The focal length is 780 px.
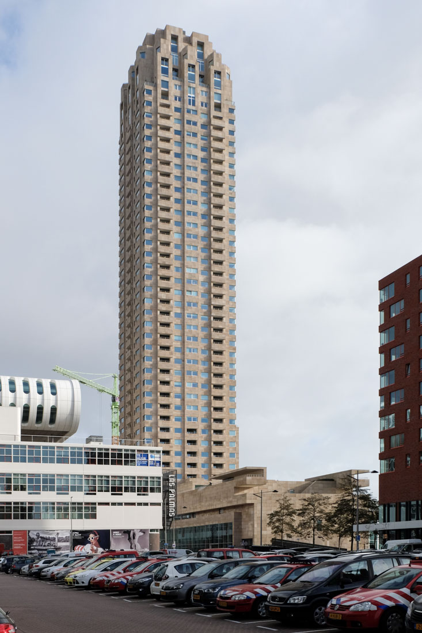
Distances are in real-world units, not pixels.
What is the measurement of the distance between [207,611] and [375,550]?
771 cm

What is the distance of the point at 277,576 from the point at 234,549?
31.5ft

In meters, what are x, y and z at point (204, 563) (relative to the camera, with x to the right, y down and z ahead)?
(-0.26, 9.97, 31.56)

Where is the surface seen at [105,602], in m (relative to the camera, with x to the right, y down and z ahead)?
(-4.26, 11.57, 31.56)

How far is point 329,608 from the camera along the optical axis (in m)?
20.2

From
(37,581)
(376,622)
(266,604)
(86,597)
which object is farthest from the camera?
(37,581)

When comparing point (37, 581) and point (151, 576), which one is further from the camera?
point (37, 581)

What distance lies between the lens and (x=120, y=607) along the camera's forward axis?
2928 centimetres

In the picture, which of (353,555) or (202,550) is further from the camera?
(202,550)

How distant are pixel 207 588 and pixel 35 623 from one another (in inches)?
241

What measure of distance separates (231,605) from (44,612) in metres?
7.58

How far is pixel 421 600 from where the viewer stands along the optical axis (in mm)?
17891

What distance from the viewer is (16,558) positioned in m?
65.4

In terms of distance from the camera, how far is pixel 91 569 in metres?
41.7

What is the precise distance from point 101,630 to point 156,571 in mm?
10956

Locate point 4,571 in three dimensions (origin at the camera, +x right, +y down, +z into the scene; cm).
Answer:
(-1781, 2202, 6750)

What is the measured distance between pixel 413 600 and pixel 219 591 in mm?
10096

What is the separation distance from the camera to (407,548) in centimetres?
5253

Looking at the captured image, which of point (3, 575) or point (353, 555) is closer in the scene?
point (353, 555)

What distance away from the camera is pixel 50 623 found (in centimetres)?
2423

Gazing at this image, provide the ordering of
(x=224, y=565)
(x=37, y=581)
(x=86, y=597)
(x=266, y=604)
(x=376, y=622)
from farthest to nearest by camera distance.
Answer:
1. (x=37, y=581)
2. (x=86, y=597)
3. (x=224, y=565)
4. (x=266, y=604)
5. (x=376, y=622)

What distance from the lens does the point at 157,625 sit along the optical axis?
23109 mm

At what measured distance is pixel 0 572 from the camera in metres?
69.0
